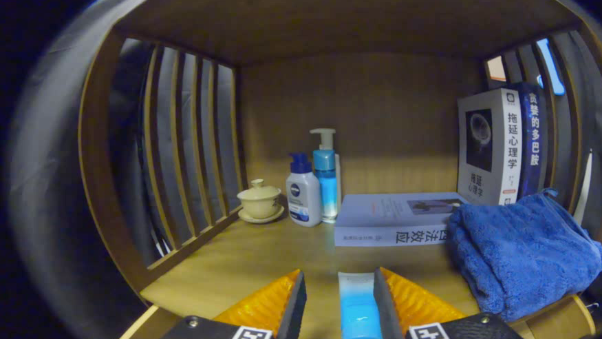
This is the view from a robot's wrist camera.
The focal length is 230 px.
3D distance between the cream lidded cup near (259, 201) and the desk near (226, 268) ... 15.8cm
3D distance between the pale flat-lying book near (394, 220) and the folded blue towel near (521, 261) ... 20.2cm
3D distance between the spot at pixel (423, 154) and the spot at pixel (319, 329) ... 40.6cm
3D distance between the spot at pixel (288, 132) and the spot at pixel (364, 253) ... 31.7cm
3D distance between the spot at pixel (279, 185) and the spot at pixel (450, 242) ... 36.4cm
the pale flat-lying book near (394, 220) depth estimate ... 30.0cm
